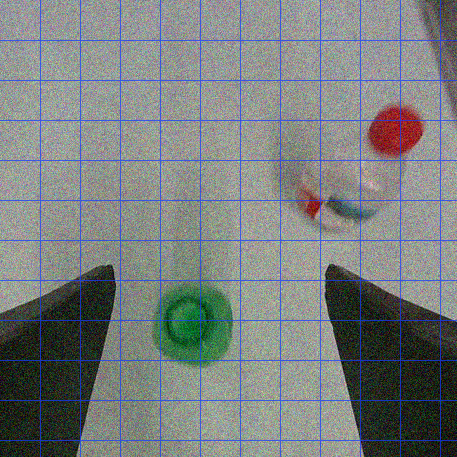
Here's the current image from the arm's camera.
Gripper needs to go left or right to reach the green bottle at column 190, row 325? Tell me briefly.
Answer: From what I can see, left.
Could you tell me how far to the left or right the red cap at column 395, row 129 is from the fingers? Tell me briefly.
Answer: 11.2 centimetres to the right, approximately.
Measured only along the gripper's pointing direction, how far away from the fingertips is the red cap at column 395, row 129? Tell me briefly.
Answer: 11.8 centimetres forward.
